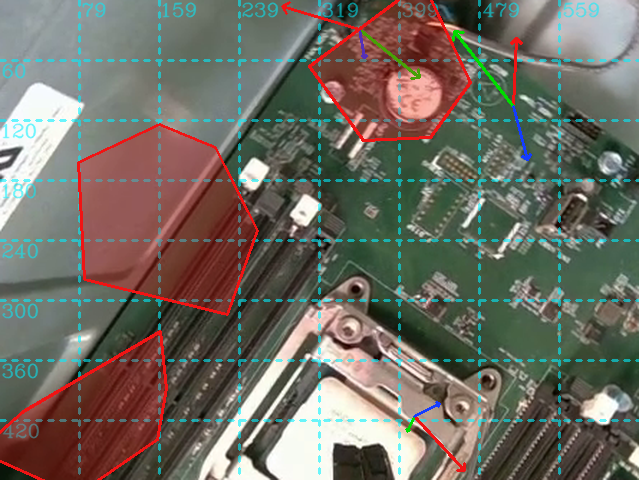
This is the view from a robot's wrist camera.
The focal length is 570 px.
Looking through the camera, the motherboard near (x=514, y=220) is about 19.8 cm away.
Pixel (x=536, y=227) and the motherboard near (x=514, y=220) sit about 0.8 cm from each other.
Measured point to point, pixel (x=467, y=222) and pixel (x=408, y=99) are 4.7 cm apart.
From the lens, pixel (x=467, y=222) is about 19.8 cm away.
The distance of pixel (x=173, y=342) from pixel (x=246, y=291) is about 3.1 cm.
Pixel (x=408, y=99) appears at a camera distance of 19.4 cm.
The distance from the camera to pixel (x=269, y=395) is 19.6 cm.
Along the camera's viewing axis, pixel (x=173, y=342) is 19.7 cm out.
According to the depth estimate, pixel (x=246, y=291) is 19.6 cm from the camera.
